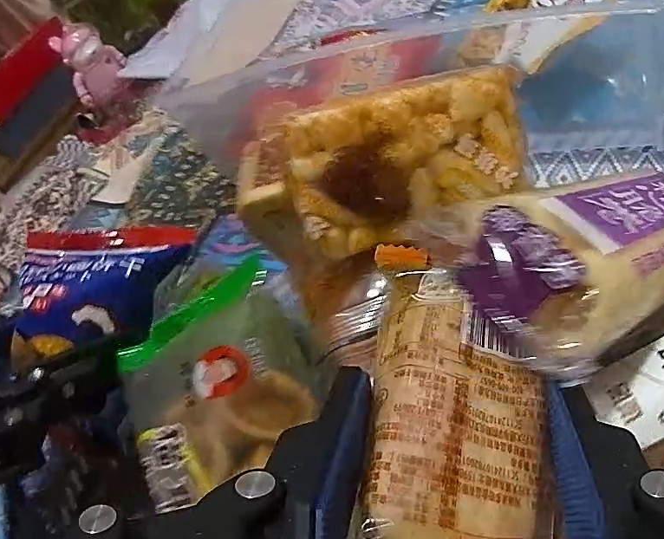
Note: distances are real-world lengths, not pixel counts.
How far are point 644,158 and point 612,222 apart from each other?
0.333 ft

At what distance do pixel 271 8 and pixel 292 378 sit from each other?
0.309 metres

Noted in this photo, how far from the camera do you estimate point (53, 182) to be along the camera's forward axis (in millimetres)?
866

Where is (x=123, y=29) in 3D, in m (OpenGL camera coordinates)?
(-0.705, 0.743, -1.511)

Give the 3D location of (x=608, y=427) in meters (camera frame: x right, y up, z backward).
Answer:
(0.049, -0.030, -0.086)

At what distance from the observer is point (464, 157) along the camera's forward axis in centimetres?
15.3

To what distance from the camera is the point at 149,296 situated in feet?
0.702

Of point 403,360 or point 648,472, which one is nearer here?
point 648,472

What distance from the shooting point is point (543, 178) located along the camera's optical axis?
0.682 ft

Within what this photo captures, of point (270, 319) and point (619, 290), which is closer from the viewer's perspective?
point (619, 290)

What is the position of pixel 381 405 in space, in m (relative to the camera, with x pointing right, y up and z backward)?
(0.009, -0.028, -0.106)

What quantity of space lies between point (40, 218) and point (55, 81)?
436 millimetres

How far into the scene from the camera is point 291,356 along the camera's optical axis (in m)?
0.150

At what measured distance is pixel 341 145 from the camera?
0.149 metres

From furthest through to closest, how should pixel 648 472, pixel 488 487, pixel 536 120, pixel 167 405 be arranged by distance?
pixel 536 120, pixel 167 405, pixel 488 487, pixel 648 472

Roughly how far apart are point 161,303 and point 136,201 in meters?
0.174

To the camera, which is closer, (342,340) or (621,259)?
(621,259)

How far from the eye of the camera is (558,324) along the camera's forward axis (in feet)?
0.342

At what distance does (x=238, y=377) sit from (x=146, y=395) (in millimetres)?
40

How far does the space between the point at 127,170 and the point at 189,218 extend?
7.90 inches

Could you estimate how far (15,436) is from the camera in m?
0.140

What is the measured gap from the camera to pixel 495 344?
0.111 m

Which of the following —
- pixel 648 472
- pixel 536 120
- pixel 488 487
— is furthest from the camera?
pixel 536 120
